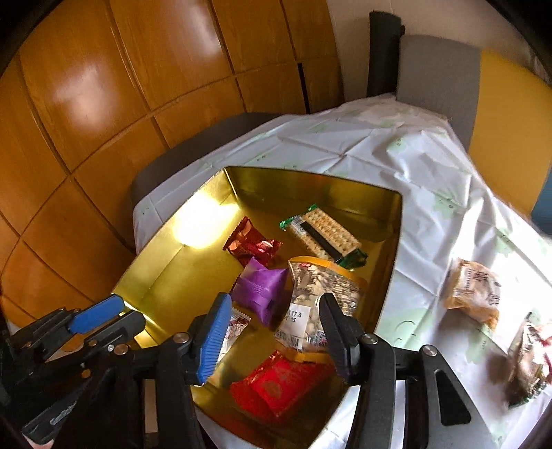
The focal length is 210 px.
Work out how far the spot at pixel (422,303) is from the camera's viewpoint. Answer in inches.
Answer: 6.8 in
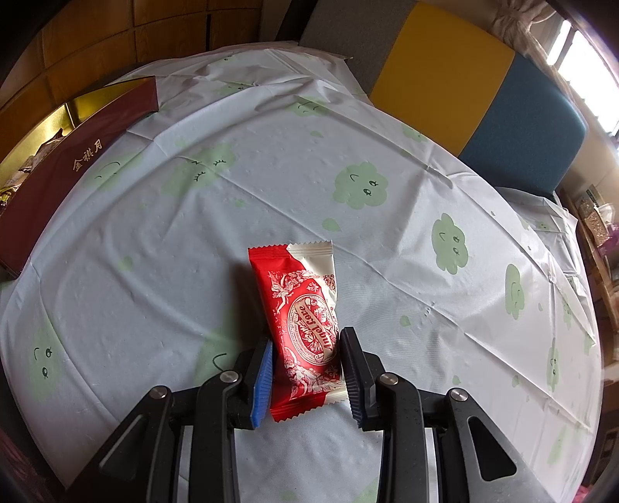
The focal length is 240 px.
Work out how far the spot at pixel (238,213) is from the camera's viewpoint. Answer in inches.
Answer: 5.9 in
